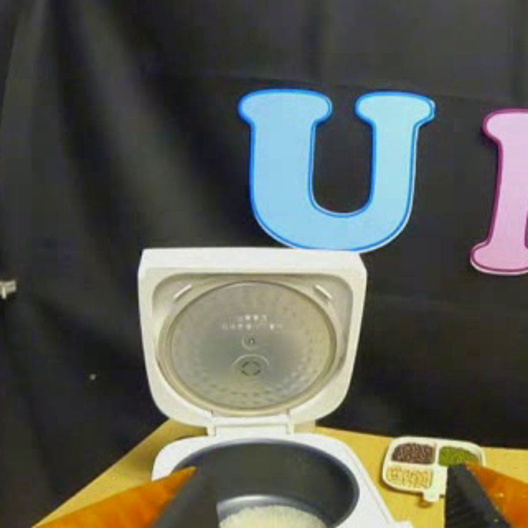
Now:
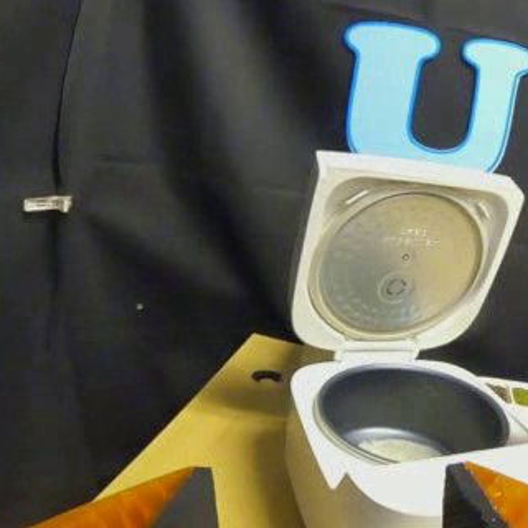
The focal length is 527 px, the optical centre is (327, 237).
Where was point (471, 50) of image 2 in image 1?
[364, 105]
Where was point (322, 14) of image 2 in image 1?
[216, 87]
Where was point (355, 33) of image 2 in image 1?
[248, 104]
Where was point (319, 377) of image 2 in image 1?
[181, 452]
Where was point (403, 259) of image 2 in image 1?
[249, 343]
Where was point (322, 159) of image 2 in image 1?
[146, 255]
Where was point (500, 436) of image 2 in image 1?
[350, 508]
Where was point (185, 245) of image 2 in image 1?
[121, 319]
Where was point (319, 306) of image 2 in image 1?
[178, 388]
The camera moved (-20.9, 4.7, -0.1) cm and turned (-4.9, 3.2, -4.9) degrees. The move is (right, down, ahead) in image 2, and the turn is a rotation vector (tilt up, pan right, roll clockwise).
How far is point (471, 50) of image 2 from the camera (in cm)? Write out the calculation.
Same point in image 1: (364, 105)
Lens distortion: too large to triangulate
Depth by eye ≈ 82.6 cm
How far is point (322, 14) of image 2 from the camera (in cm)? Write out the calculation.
Same point in image 1: (216, 87)
Lens distortion: too large to triangulate
Depth by eye ≈ 83.8 cm
